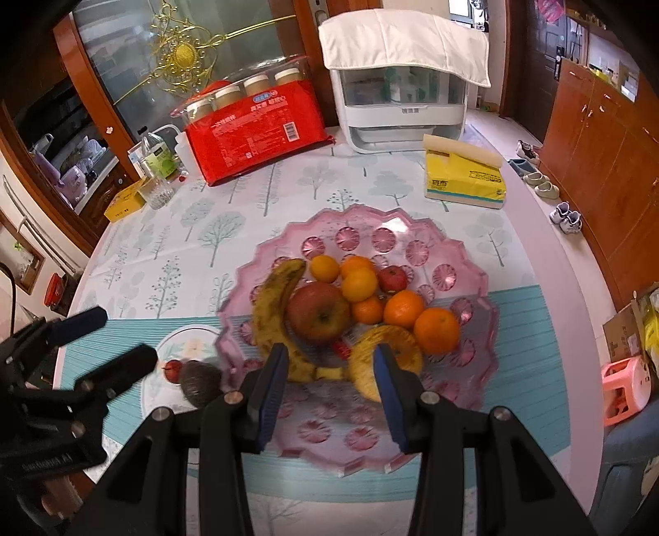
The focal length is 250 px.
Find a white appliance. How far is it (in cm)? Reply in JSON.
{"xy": [402, 103], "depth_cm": 34.5}
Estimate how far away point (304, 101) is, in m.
0.419
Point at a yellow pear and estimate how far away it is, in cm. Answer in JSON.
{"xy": [364, 362], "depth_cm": 20.2}
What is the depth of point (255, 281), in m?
0.275
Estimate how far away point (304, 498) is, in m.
0.194
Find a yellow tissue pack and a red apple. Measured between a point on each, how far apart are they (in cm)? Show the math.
Yellow tissue pack: pixel (463, 182), depth ≈ 31.9 cm
Red apple: pixel (319, 311), depth ≈ 24.2 cm
Difference across the image ≈ 27.8 cm
Depth difference = 31.9 - 24.2 = 7.7 cm
Straight-line distance = √(difference across the image² + depth difference²) = √(27.8² + 7.7²) = 28.8 cm
